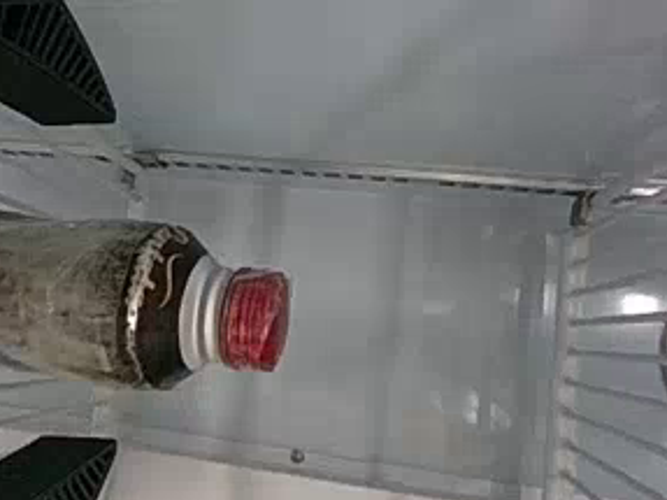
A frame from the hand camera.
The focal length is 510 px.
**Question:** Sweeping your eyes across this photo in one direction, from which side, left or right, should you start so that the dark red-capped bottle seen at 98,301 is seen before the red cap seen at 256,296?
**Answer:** left

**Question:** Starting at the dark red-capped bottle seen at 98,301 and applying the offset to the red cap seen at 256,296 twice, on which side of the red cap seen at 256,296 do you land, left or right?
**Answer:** right

